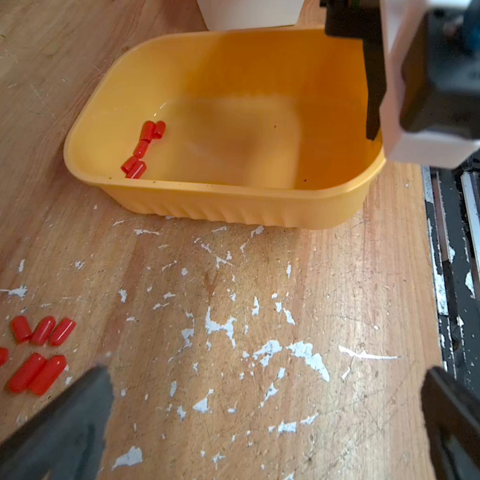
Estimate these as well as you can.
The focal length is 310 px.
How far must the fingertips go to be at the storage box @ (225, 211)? 0.16 m
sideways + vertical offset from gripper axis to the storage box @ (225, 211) 0.03 m to the left, then 0.03 m down
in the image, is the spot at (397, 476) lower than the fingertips yes
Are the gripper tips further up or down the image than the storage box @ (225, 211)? down
